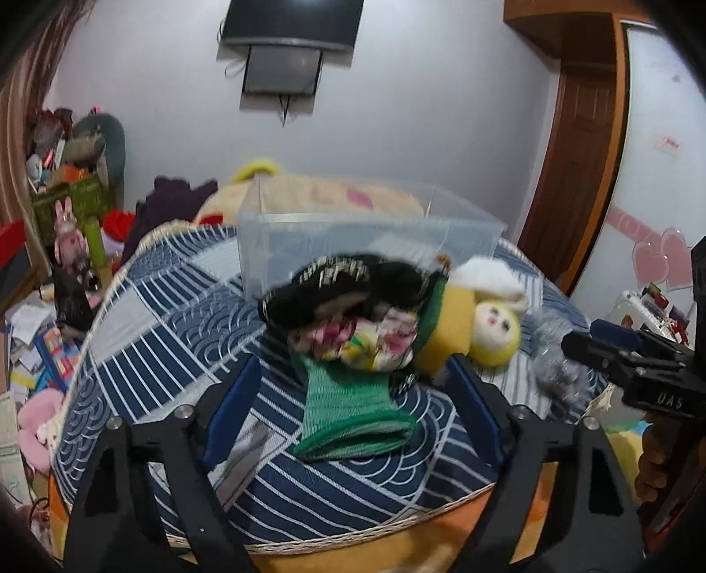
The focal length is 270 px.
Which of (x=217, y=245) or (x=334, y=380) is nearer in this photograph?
(x=334, y=380)

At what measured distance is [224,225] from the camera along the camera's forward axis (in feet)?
1.144

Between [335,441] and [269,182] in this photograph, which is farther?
[269,182]

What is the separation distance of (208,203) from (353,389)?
2.300 feet

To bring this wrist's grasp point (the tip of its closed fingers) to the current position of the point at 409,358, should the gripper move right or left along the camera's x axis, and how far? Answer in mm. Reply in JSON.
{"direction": "right", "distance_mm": 32}

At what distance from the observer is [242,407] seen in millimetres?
88

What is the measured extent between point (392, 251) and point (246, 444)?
184 mm

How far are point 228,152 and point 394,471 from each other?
5.330 feet

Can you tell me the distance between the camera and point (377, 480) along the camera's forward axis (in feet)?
0.359

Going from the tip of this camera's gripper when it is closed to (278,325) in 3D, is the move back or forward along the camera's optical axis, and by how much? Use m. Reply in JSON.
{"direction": "forward", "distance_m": 0.021}

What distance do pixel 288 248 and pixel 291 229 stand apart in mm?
16

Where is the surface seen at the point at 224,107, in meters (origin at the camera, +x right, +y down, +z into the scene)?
(-0.711, -0.980, 1.134)

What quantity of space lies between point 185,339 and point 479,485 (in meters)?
0.218

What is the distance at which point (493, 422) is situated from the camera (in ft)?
0.225

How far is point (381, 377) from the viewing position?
145mm

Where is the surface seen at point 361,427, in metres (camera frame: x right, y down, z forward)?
(0.004, 0.067, 0.114)

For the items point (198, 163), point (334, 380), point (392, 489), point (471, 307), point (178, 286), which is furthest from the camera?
point (198, 163)

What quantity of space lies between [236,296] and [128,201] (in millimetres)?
1729

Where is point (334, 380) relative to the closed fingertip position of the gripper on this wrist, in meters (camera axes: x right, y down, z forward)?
(-0.010, 0.016, 0.008)

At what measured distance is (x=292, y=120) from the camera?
1.292 metres

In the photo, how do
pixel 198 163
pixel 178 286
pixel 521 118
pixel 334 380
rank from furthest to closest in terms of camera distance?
pixel 521 118
pixel 198 163
pixel 178 286
pixel 334 380

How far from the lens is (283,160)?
1.414 metres

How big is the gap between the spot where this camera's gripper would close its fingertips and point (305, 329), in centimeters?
3.4

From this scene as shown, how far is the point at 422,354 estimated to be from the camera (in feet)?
0.498

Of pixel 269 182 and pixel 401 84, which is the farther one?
pixel 401 84

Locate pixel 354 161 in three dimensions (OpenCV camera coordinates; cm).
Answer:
(0.7, -74.6, 152.8)

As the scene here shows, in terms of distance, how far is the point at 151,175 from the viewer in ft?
3.905
